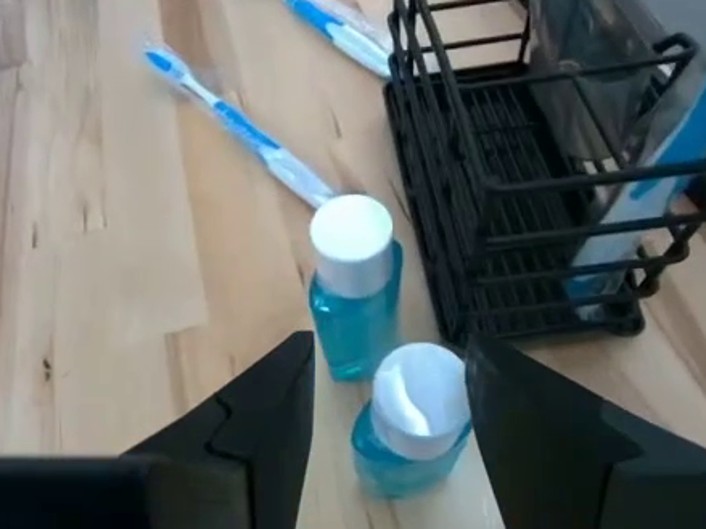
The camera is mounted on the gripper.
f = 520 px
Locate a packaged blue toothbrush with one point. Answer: x=703, y=110
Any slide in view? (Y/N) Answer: N
